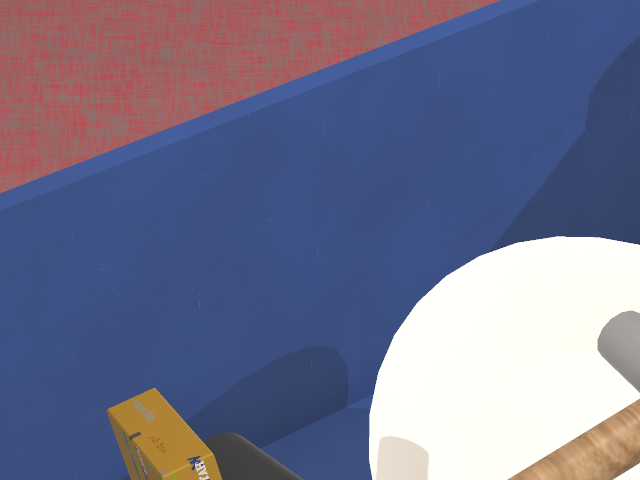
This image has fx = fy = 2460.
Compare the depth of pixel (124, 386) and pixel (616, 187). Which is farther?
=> Pixel (616, 187).
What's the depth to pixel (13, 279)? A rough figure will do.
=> 1.1 m.
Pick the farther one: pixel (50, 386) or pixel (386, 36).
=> Pixel (386, 36).
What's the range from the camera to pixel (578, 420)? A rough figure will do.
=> 1.2 m.
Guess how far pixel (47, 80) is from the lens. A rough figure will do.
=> 2.7 m.
